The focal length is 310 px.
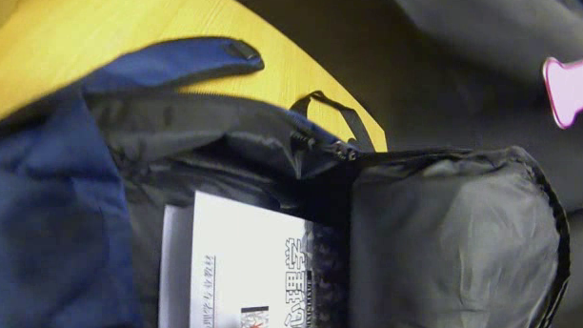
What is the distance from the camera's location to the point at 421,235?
0.490ft

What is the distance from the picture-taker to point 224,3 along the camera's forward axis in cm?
35.2

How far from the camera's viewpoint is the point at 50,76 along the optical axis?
6.27 inches

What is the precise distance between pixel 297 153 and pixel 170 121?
3.34 inches

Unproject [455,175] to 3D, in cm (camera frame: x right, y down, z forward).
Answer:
(9.2, 0.3, 15.1)

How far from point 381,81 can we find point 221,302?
1.486 ft

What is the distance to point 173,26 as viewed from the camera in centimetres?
26.9

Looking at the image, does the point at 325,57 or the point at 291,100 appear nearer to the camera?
the point at 291,100

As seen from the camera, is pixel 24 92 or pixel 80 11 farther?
pixel 80 11

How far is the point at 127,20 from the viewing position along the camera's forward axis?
227 millimetres

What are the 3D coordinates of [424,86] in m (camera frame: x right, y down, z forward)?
(0.224, -0.152, 0.454)

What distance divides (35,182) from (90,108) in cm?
5.3

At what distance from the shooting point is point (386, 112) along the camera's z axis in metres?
0.540

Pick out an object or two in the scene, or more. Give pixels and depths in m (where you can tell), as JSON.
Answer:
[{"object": "white book", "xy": [229, 310], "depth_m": 0.140}, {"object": "schoolbag", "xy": [43, 253]}]

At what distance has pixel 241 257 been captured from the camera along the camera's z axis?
0.159 meters

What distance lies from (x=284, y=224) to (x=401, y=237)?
0.077 m

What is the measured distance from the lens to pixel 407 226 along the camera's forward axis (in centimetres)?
15.6
